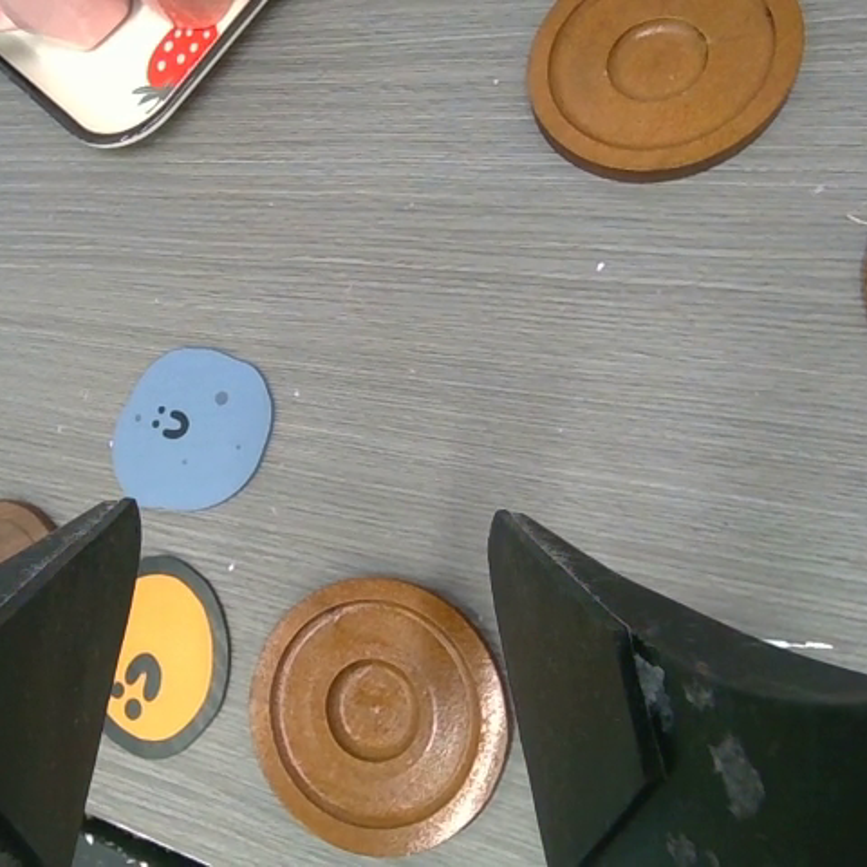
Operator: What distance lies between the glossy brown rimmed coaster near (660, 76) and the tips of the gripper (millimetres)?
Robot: around 294 mm
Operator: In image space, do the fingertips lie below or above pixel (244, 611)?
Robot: above
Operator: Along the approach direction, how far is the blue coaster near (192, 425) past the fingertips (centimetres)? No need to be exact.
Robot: around 17 cm
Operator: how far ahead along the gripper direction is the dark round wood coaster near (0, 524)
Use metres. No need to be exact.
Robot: around 0.14 m
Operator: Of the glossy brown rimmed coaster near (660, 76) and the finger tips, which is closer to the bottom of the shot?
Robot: the finger tips
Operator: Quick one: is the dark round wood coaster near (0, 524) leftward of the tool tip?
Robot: yes
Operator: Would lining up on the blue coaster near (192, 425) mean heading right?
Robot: no
